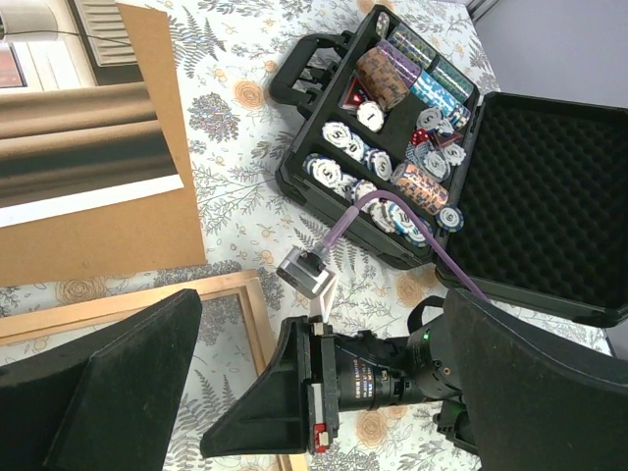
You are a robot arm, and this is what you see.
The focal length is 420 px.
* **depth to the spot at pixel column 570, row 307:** 0.45m
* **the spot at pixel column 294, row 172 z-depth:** 0.46m
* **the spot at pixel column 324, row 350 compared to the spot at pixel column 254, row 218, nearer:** The spot at pixel column 324, row 350
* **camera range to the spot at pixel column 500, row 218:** 0.53m
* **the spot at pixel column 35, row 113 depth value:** 0.40m
